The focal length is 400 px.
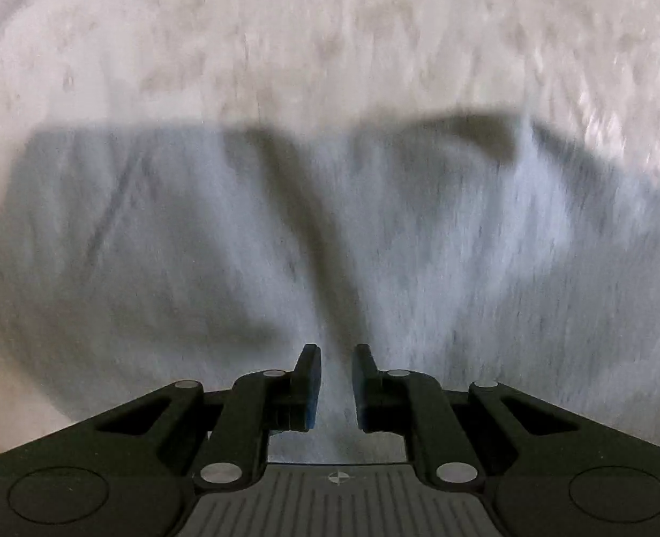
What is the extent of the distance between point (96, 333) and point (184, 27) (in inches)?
10.33

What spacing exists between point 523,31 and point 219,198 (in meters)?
0.277

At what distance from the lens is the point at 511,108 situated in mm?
230

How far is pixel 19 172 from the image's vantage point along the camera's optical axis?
0.806 ft

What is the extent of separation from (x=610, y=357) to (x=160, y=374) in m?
0.236

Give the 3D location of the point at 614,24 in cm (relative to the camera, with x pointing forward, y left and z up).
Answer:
(26.2, -28.2, 24.4)

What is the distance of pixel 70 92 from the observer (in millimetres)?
271

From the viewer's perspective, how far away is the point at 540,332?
6.86 inches

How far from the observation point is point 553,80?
23.8 centimetres

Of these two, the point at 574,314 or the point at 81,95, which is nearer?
the point at 574,314

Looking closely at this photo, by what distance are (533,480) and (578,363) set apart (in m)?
0.146

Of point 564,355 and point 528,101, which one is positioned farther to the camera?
point 528,101

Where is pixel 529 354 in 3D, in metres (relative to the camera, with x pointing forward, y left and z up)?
(0.172, -0.096, -0.042)

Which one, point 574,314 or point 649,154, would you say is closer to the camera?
point 574,314

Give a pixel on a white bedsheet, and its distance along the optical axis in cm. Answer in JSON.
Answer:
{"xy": [342, 23], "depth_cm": 27.0}

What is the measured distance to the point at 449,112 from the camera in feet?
0.747

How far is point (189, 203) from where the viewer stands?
21.0cm

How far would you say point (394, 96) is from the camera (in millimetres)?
240
